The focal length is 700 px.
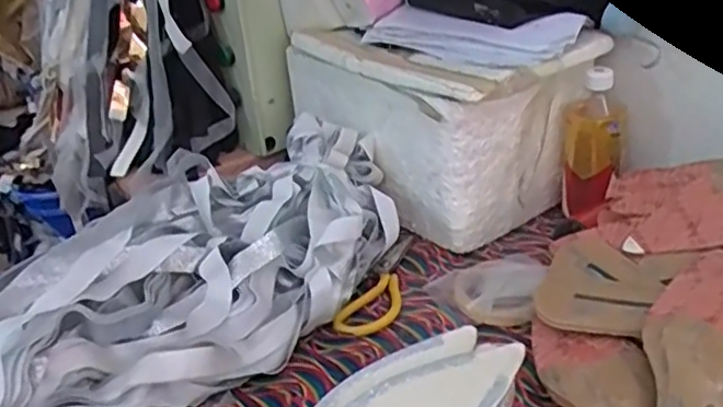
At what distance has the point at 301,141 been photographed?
850 millimetres

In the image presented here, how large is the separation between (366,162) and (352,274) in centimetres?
20.3

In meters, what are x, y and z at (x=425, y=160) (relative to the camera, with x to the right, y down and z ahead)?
(0.073, -0.049, 0.794)

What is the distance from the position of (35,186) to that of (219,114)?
2.881 feet

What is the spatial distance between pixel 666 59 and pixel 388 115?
1.076ft

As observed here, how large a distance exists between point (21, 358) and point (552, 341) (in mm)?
428

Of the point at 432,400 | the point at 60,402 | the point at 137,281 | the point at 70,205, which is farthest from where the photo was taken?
the point at 70,205

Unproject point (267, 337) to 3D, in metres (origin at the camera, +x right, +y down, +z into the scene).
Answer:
(-0.086, 0.123, 0.640)

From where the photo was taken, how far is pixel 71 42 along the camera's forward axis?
43.11 inches

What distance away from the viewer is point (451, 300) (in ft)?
2.40

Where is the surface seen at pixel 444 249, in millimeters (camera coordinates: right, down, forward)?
(97, 55, 820)

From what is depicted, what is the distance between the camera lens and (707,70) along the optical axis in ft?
2.55

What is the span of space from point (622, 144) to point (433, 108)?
0.23 metres

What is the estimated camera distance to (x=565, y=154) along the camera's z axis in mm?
839

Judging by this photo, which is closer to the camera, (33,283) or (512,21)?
(33,283)

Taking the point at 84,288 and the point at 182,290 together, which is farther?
the point at 182,290

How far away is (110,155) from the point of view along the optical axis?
1.08m

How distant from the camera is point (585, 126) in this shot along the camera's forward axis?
2.624ft

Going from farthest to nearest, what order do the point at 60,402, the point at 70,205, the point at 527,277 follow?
the point at 70,205 > the point at 527,277 > the point at 60,402

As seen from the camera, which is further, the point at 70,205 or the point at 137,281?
the point at 70,205

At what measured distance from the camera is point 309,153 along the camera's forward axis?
853mm

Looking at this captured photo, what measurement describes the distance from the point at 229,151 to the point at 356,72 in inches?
11.81

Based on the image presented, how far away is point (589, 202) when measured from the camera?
818 millimetres
